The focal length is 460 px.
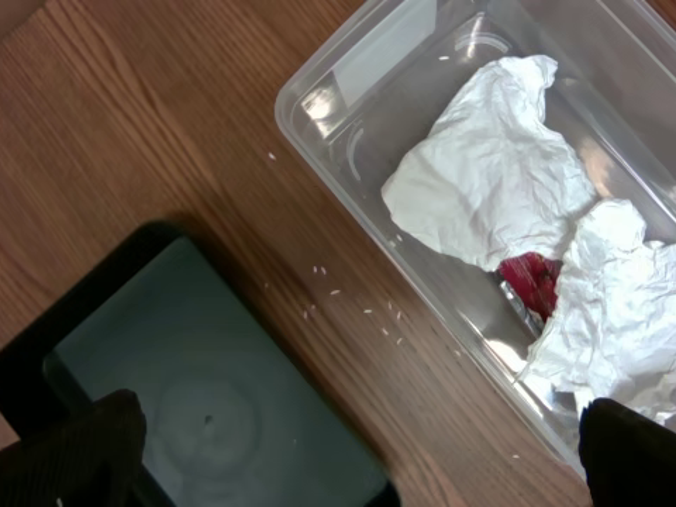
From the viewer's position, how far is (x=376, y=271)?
0.347 metres

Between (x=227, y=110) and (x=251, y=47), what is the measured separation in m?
0.053

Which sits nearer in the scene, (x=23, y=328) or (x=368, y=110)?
(x=368, y=110)

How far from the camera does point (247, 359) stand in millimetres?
355

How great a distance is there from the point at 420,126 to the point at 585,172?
0.122 meters

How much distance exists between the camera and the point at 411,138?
1.119ft

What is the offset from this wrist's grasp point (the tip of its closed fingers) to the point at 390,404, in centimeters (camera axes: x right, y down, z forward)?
(3.6, 8.1, 24.9)

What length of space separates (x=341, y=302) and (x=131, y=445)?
261mm

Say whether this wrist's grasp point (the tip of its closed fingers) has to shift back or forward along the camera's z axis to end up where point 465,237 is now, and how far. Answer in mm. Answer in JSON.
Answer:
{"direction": "forward", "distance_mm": 217}

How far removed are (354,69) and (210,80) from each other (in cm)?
12.3

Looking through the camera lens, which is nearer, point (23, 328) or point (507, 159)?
point (507, 159)

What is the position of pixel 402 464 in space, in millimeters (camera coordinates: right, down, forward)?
(49, 160, 343)

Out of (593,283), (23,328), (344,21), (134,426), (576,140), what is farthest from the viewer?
(23,328)

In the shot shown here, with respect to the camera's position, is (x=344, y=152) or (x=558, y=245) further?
(x=344, y=152)

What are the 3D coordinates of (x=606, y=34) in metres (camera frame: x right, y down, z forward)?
(0.192, -0.157, 0.314)

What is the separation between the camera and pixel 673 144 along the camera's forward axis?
0.309m

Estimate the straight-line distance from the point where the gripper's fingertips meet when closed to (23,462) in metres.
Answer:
0.057

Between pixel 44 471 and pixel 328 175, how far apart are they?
295 millimetres

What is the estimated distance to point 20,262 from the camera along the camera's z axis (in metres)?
0.383

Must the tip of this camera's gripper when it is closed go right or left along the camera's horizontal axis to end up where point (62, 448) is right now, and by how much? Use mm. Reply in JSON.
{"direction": "left", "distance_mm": 47}

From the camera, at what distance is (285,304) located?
0.355 m

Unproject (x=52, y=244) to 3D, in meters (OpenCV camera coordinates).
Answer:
(-0.229, -0.007, 0.380)

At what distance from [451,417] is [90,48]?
0.408 m

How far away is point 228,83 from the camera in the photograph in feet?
1.195

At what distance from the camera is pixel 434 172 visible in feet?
1.013

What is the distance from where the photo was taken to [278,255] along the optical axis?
0.357 metres

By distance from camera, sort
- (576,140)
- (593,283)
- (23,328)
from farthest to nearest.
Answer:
1. (23,328)
2. (576,140)
3. (593,283)
